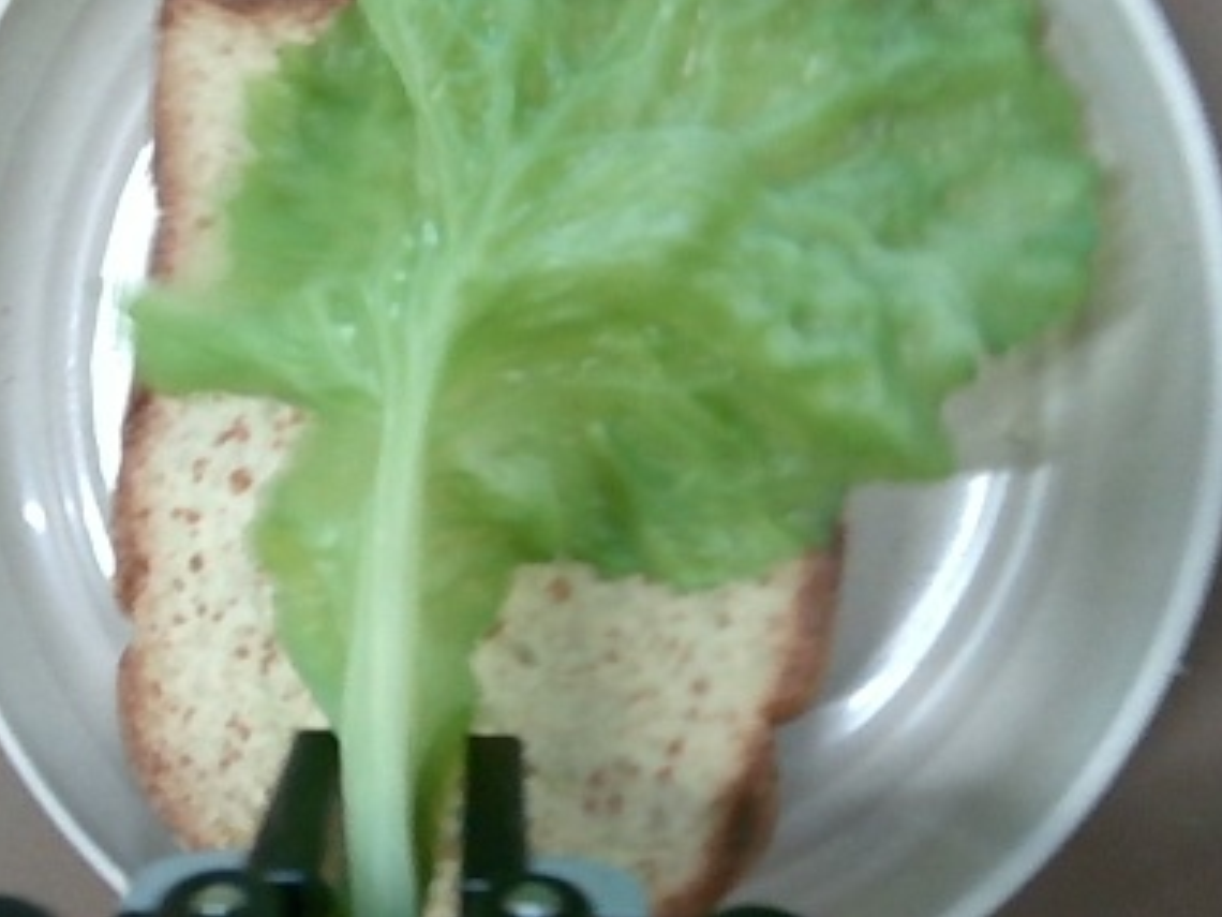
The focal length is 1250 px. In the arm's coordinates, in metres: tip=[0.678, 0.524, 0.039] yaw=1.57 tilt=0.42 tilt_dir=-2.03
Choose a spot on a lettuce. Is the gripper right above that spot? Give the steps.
Lettuce: pixel (680, 162)
Spot straight below the gripper: (510, 743)
Error right in the picture: about 0.040 m
Error up in the picture: about 0.081 m
Picture right, in the arm's axes = (cos(yaw), sin(yaw)) = (cos(1.57), sin(1.57)) = (0.001, 1.000)
Picture up, in the arm's axes = (-sin(yaw), cos(yaw)) = (-1.000, 0.001)
Move = error right * picture right + error up * picture up = 0.040 * (0.001, 1.000) + 0.081 * (-1.000, 0.001) = (-0.081, 0.040) m
New position = tip + move = (0.678, 0.524) + (-0.081, 0.040) = (0.597, 0.564) m
Distance to move = sqrt((-0.081)^2 + 0.040^2) = 0.090 m
Lined up (within 0.02 m)? 0.090 >= 0.02, so no
